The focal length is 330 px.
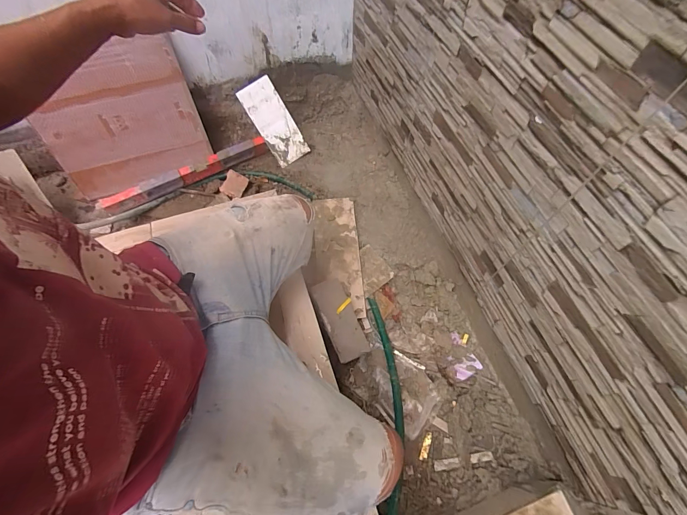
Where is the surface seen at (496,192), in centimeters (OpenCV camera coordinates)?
(26.3, -11.2, 56.6)

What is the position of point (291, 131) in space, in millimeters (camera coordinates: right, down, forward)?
(-162, -396, 1035)

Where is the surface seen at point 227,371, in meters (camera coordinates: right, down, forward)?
(-0.162, 0.159, 0.457)

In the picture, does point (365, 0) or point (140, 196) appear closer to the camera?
point (365, 0)

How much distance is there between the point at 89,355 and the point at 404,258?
0.74m

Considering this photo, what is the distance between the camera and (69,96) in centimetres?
80.7

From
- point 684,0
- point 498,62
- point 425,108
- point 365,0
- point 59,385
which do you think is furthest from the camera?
point 365,0

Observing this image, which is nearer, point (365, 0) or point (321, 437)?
point (321, 437)

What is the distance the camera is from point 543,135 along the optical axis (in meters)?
0.44

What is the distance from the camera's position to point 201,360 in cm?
41.5

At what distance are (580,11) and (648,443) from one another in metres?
0.52

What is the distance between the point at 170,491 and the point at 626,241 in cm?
61.6

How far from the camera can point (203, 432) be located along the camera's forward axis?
0.41 meters

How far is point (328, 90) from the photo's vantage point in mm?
1077

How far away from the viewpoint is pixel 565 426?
569 millimetres

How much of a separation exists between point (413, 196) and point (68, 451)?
87.4 centimetres

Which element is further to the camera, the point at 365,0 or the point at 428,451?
the point at 365,0

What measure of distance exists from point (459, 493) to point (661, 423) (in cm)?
41.0

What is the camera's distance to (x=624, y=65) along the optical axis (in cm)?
32.8

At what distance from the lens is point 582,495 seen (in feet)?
1.92

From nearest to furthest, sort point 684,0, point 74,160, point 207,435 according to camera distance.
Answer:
point 684,0 → point 207,435 → point 74,160

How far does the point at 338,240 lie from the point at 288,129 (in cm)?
40.0

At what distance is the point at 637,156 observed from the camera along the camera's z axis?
1.123 feet
